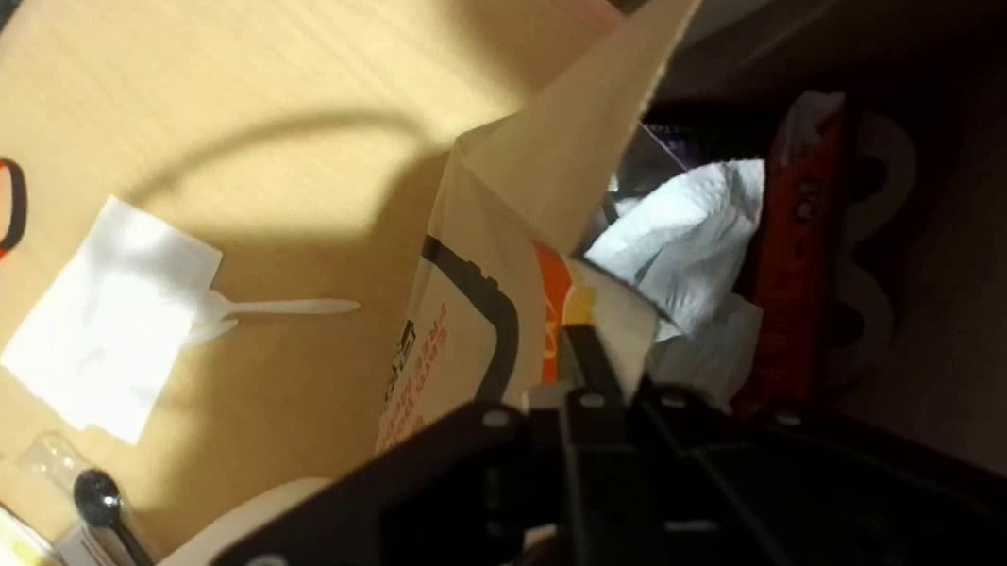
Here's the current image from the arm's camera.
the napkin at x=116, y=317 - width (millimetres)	114
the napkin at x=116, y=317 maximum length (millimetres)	176
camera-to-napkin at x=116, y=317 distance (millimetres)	538
